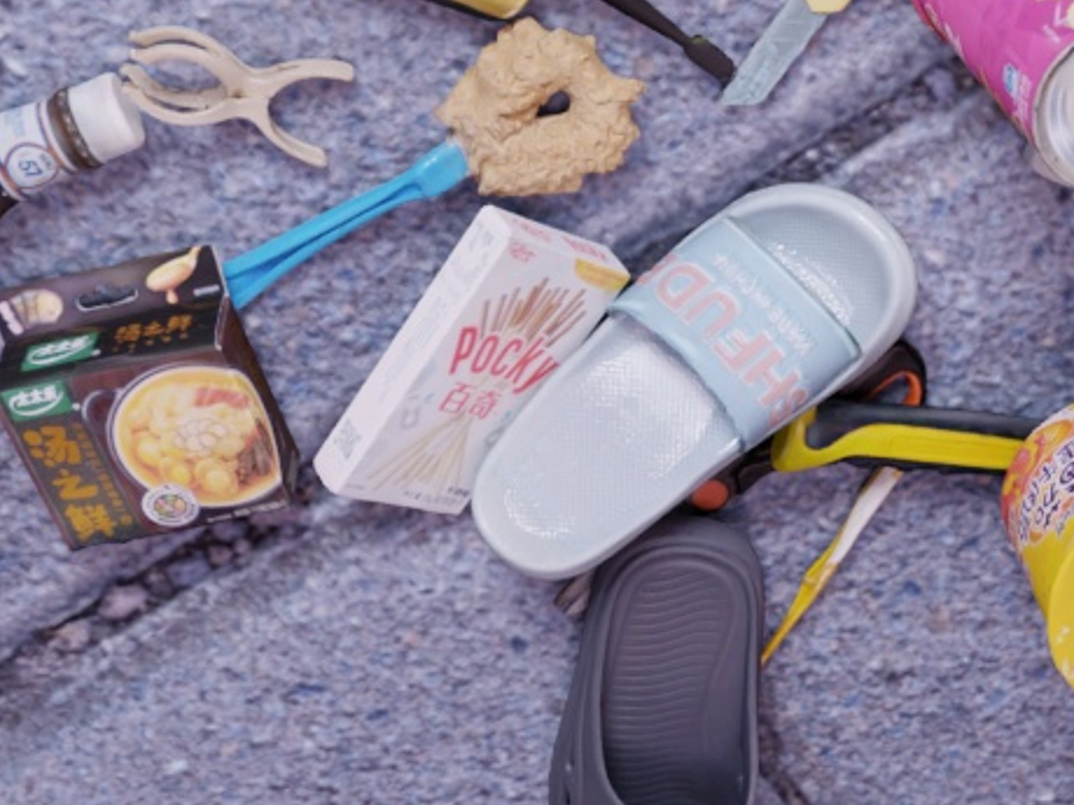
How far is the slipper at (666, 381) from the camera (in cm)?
100.3
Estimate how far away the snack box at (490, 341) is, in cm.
101.9
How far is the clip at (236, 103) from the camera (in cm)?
96.0
